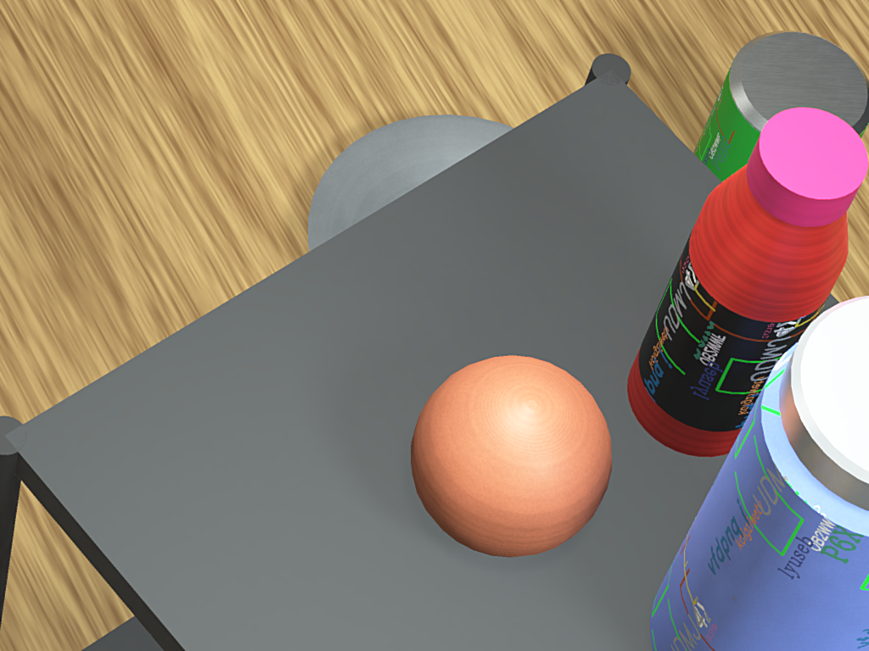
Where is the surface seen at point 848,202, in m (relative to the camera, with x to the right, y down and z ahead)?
(0.110, -0.033, 0.820)

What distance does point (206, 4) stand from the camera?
1479 mm

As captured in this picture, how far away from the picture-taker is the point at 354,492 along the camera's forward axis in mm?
884

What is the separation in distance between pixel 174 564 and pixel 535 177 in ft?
0.594

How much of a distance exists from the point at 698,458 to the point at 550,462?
3.37 inches

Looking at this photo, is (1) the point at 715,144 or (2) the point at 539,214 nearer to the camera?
(2) the point at 539,214

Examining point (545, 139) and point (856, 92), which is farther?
point (856, 92)

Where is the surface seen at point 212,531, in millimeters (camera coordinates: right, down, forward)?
(-63, 58, 869)

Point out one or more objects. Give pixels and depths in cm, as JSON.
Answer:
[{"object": "ball", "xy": [511, 456], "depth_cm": 83.8}]

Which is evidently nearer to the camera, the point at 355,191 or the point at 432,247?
the point at 432,247

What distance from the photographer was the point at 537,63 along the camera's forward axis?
58.93 inches

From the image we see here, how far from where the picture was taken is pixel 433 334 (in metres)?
0.918

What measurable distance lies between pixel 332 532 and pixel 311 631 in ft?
0.107

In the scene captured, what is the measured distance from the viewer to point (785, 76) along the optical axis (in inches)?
53.57

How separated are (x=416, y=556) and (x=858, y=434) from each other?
17.0cm

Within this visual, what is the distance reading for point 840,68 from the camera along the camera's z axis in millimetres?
1369

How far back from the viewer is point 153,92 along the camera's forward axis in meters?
1.445

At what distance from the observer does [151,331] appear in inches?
54.10
